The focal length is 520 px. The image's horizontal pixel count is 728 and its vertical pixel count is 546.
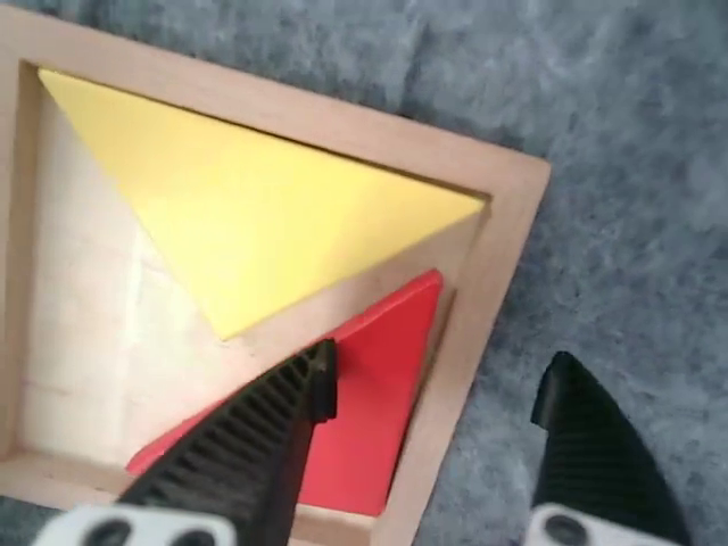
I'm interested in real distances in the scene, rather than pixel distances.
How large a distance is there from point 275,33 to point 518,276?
7.8 centimetres

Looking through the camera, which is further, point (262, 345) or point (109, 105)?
point (262, 345)

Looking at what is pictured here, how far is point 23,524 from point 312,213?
0.13m

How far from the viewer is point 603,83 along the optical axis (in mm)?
110

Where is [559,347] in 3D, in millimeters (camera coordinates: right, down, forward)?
(50, 20, 128)

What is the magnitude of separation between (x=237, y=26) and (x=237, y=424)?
82 millimetres

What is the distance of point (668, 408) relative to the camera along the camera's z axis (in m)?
0.13

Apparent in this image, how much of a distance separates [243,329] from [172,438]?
0.04 metres

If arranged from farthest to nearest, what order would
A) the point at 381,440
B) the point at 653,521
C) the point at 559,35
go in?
the point at 381,440
the point at 559,35
the point at 653,521

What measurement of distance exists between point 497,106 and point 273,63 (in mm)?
50

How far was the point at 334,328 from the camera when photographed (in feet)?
0.42

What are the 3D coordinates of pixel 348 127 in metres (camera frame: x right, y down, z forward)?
(-0.002, -0.029, 0.109)

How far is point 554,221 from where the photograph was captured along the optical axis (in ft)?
0.39

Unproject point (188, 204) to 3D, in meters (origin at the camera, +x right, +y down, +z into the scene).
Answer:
(-0.039, -0.014, 0.118)

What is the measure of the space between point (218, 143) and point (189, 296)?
0.130 feet

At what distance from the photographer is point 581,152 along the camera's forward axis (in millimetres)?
115

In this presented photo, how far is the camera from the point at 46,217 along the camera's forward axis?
0.412ft

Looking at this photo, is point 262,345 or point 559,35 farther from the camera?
point 262,345

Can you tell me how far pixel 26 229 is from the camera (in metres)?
0.13

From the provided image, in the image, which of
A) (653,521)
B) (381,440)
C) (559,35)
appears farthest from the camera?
(381,440)

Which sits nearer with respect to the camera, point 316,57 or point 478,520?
point 316,57

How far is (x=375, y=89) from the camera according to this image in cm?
11.3

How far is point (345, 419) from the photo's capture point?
0.423 feet
